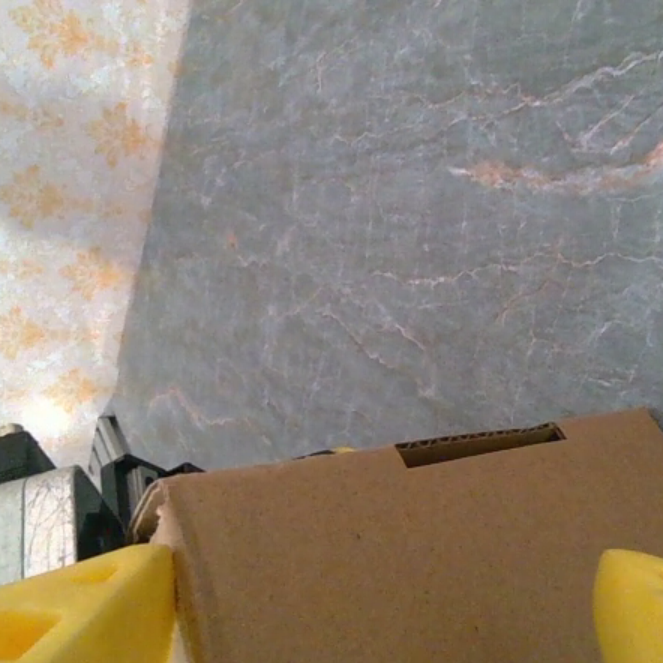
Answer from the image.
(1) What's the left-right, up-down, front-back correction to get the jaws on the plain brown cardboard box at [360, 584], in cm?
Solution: Left 0.5 cm, down 0.8 cm and forward 0.5 cm.
